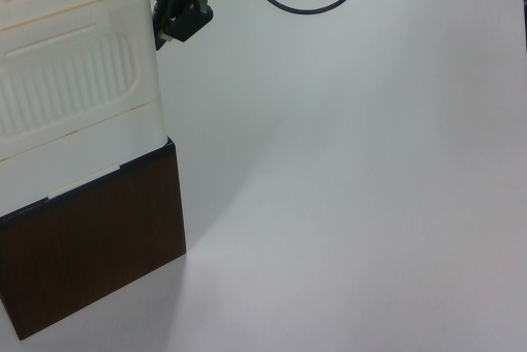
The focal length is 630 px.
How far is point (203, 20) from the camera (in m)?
0.705
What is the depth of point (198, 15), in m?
0.697
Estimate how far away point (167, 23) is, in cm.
72.8
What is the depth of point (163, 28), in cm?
74.7
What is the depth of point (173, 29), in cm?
73.0
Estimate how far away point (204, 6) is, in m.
0.699
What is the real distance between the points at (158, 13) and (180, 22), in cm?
6.6
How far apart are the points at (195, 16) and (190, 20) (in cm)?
1.4
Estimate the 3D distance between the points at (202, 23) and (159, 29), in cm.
6.7
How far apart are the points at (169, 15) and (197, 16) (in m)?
0.051
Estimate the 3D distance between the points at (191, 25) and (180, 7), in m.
0.033
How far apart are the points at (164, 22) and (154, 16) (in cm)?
3.3
